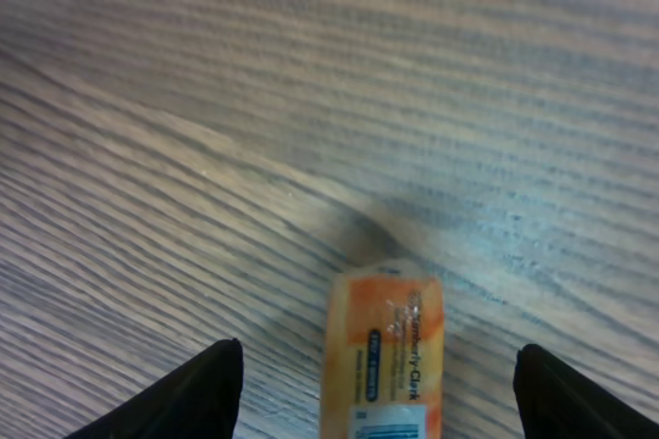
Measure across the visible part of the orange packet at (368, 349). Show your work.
Real span ~ 2.5 cm
Opposite edges: (326, 348), (442, 351)
Apparent span = sqrt((442 - 326)**2 + (351 - 348)**2) = 116 px
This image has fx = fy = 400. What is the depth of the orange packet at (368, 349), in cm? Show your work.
Depth = focal length * real span / apparent span = 400 * 2.5 / 116 = 8.6 cm
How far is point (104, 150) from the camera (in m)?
0.146
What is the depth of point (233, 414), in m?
0.091
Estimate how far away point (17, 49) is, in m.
0.154
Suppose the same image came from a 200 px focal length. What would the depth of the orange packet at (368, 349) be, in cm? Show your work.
Depth = focal length * real span / apparent span = 200 * 2.5 / 116 = 4.3 cm
